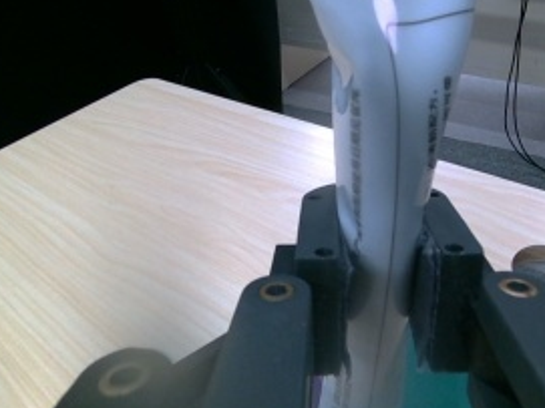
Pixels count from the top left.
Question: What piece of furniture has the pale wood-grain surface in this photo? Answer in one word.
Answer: Table

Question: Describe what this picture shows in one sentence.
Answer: A dark robotic gripper holds a whitish, tube-like object with printed text upright in front of a light wood-grain tabletop.

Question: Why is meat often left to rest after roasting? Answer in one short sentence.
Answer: Resting helps the meat keep its juices when it is cut.

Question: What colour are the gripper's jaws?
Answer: Dark grey or black

Question: Give the depth of point (x=151, y=270) relative to the camera. Report lengths in meters.
Answer: about 0.347 m

